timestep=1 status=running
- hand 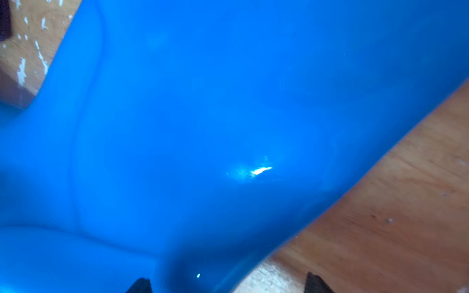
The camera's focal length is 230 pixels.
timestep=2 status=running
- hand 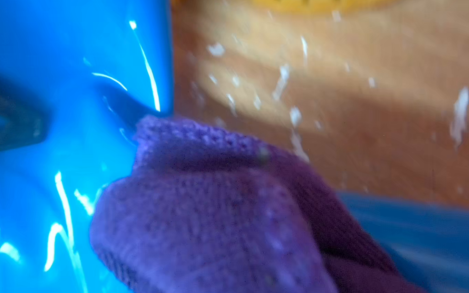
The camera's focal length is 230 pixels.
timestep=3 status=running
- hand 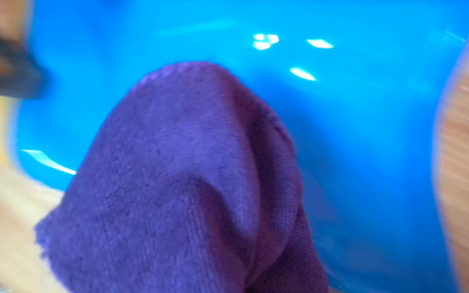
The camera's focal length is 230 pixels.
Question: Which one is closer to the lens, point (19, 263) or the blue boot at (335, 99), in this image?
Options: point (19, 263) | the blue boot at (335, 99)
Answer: the blue boot at (335, 99)

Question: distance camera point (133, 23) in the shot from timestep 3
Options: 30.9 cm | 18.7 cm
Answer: 18.7 cm

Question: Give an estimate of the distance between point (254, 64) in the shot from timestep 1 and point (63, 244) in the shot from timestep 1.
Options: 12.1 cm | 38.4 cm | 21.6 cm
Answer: 12.1 cm

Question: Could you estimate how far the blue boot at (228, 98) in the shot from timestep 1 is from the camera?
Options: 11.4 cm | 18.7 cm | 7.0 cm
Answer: 11.4 cm

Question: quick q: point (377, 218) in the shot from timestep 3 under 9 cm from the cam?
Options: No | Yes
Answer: No

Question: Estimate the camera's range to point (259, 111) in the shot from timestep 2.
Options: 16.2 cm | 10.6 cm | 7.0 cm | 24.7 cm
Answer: 16.2 cm

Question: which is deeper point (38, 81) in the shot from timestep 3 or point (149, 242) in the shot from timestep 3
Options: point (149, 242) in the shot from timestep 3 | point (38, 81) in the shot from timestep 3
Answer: point (38, 81) in the shot from timestep 3

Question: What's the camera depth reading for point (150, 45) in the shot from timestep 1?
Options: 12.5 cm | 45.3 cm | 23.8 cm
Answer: 12.5 cm

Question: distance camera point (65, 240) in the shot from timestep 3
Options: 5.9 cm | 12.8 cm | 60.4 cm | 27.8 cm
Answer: 5.9 cm

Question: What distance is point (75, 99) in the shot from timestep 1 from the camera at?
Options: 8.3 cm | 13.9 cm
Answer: 13.9 cm

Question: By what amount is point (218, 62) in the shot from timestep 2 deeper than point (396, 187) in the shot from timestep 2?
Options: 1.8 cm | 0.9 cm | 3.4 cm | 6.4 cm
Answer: 3.4 cm

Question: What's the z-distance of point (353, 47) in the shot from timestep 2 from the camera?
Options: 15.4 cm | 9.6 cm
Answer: 15.4 cm

